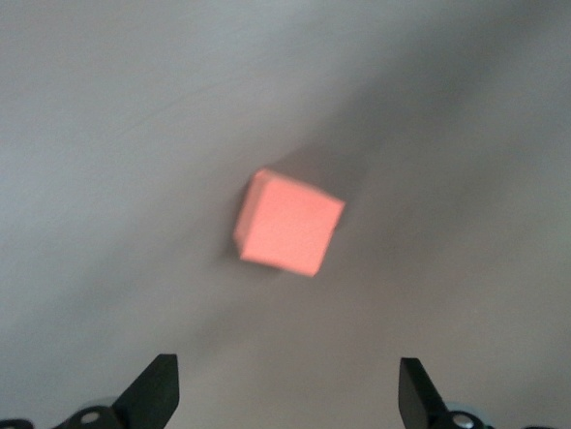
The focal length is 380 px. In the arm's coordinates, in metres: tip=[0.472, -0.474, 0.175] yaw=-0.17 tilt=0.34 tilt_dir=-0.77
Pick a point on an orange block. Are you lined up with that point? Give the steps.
Orange block: at (288, 218)
Where the gripper would land: (243, 254)
Error right in the image ≈ 0.028 m
Error up in the image ≈ 0.045 m
Image right, in the arm's axes = (cos(yaw), sin(yaw)) = (cos(-0.17), sin(-0.17)) = (0.986, -0.169)
Image up, in the arm's axes = (-sin(yaw), cos(yaw)) = (0.169, 0.986)
Move = error right × image right + error up × image up = 0.028 × (0.986, -0.169) + 0.045 × (0.169, 0.986) = (0.035, 0.040) m
Target = tip + move = (0.472, -0.474) + (0.035, 0.040) = (0.507, -0.434) m
Length of the move = √(0.035² + 0.040²) = 0.053 m
Lined up (within 0.02 m)? 0.053 ≥ 0.02, so no
